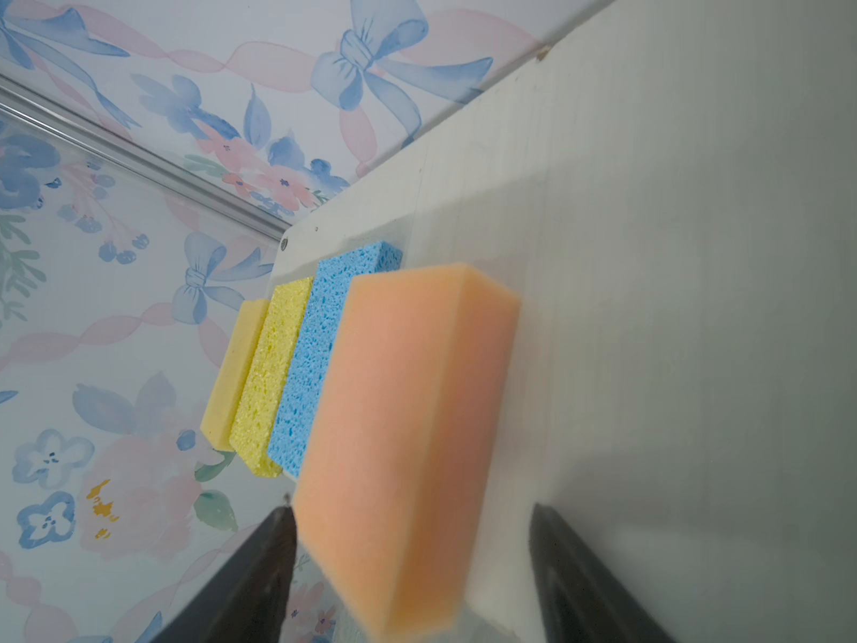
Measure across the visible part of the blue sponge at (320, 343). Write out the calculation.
Actual size ≈ 13.3 cm
Opposite edges: (267, 454), (368, 245)
Size in pixels = √((368 - 267)² + (454 - 245)²) = 232 px
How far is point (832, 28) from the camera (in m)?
0.081
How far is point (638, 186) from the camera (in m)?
0.105
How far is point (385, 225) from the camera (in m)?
0.217
